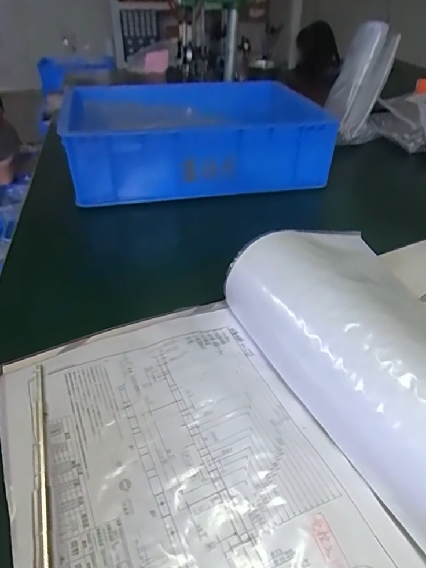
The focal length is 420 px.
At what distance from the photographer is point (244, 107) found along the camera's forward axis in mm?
885

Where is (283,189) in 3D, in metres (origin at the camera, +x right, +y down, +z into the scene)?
(0.114, -0.150, 0.684)

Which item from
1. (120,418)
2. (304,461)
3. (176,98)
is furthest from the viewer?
(176,98)

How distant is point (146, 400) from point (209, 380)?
52 mm

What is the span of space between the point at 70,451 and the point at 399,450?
8.52 inches

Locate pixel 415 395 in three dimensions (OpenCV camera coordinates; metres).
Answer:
(0.122, 0.067, 0.250)

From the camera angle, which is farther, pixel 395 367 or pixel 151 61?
pixel 151 61

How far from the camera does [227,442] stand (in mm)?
298

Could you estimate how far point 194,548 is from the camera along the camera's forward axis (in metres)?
0.24

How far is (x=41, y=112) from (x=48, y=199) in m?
1.45

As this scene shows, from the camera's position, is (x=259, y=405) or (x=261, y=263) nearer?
(x=259, y=405)

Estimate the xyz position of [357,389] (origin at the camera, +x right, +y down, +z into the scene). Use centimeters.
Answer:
(9.5, 7.0, 27.4)

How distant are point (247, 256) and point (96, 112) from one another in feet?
1.57

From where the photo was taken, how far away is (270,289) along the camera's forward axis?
36.8 centimetres

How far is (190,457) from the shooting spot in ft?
0.95

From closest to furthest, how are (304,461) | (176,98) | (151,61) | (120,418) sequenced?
(304,461), (120,418), (176,98), (151,61)

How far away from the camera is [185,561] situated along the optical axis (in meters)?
0.24

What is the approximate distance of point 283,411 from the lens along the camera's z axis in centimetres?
32.4

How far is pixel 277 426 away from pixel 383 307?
0.398 ft

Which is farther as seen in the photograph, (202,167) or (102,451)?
(202,167)

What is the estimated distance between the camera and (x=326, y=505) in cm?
26.1

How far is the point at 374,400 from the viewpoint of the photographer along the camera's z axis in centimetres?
26.3

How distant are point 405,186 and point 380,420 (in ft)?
2.14
